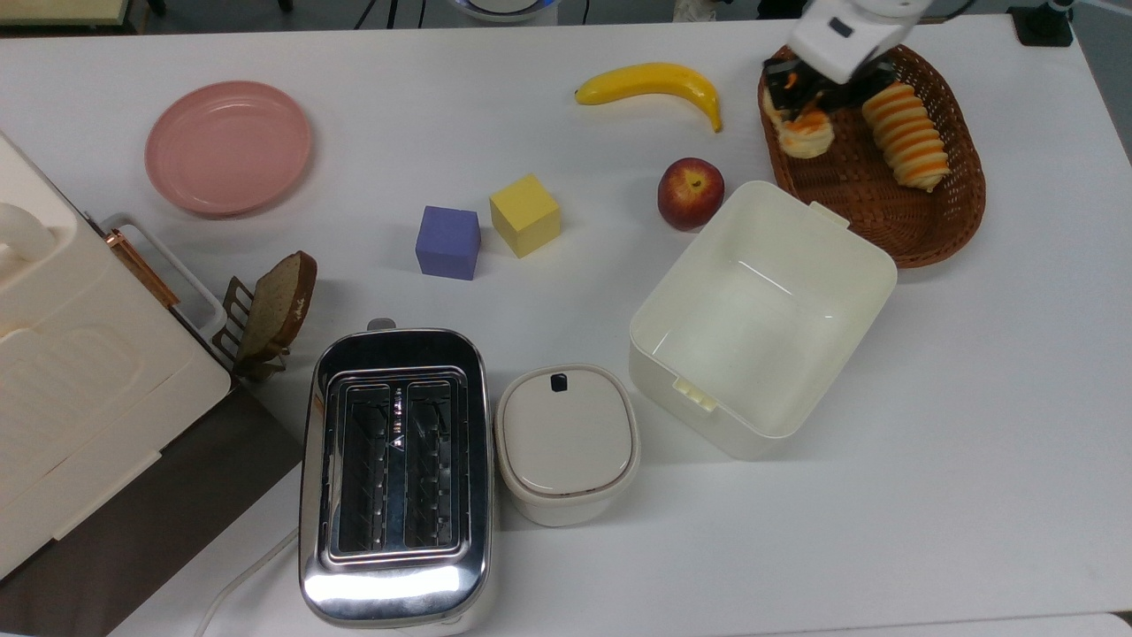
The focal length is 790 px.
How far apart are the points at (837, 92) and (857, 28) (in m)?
0.144
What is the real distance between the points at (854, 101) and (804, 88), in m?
0.064
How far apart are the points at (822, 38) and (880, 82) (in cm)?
16.7
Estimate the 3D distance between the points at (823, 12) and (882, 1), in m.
0.047
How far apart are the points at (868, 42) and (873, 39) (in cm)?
0.4
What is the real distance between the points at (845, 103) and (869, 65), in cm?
10.7
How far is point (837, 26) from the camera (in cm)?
67.3
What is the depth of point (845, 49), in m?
0.670
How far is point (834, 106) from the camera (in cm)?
84.3
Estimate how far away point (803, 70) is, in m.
0.782
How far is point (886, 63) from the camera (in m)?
0.805
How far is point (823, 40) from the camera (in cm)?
67.3
